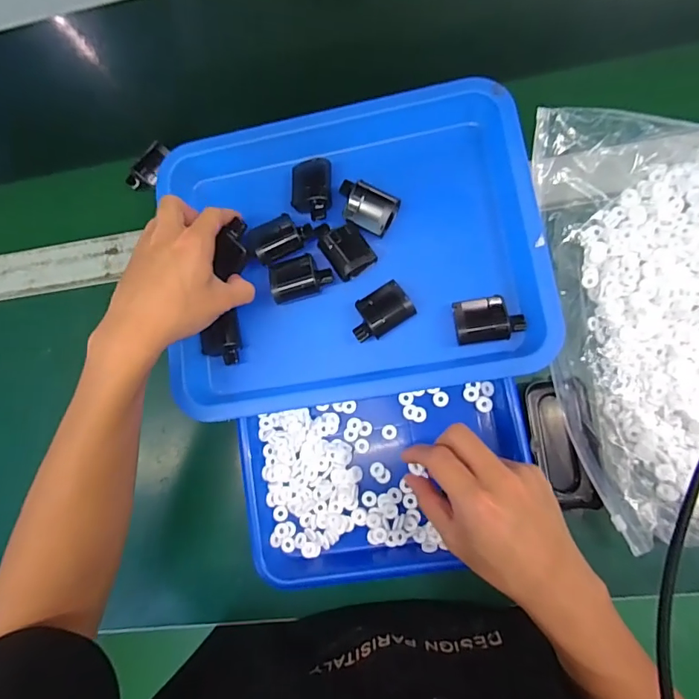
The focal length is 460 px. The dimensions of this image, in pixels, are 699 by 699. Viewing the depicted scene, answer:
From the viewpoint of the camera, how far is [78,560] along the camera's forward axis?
33.0 cm

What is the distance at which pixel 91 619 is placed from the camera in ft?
1.123

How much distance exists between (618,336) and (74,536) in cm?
45.5

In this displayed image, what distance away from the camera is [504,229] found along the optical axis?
0.408m

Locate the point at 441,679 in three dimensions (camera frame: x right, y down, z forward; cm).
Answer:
(6.0, 21.6, 30.4)

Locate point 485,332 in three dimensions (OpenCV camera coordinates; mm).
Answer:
(111, -14, 379)

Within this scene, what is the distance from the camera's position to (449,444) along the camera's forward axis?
320 millimetres

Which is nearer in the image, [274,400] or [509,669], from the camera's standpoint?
[509,669]

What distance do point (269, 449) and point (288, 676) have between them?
0.177m

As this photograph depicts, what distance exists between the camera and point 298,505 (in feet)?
1.386

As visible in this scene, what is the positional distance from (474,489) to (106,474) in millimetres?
258

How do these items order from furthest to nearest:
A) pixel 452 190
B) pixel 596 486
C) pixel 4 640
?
pixel 452 190 → pixel 596 486 → pixel 4 640

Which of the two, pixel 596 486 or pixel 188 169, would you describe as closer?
pixel 596 486

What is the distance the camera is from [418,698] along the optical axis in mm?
286

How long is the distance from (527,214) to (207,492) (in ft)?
1.309

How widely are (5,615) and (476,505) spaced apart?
1.033 feet

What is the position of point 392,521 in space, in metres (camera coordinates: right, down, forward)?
(0.038, 0.151, 0.408)

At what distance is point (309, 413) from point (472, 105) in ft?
1.029

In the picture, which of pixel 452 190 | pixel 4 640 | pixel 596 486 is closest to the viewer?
pixel 4 640

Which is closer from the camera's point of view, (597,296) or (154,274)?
(154,274)

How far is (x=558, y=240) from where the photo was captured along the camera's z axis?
1.384 feet

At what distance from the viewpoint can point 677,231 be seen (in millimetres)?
411

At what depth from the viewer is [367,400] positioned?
43.2 centimetres
